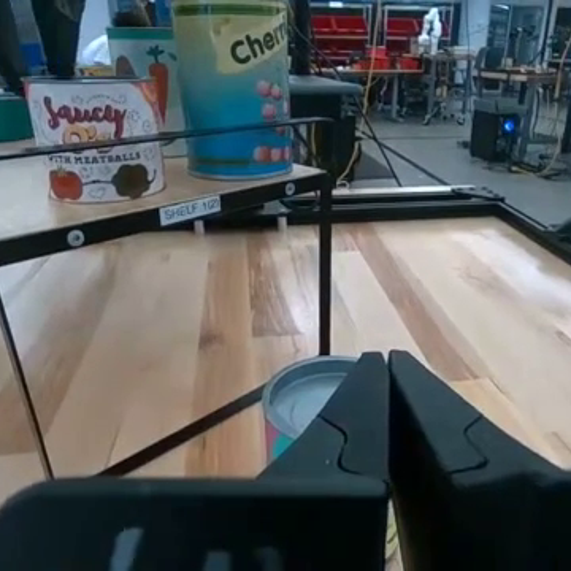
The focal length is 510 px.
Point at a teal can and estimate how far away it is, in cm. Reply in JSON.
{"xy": [298, 395], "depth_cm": 23.4}
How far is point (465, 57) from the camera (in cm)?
461.2
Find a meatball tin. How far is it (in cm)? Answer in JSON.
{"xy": [95, 141], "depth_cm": 23.0}
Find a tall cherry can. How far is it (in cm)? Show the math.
Pixel: (232, 88)
Opposite edges: (179, 91), (287, 86)
Apparent size = sqrt((287 - 179)**2 + (91 - 86)**2) = 108 px
Real size ~ 6.3 cm
Distance from the camera = focal length * real size / apparent size = 510 * 6.3 / 108 = 29.8 cm
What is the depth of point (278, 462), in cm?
6.1
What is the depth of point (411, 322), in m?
0.46
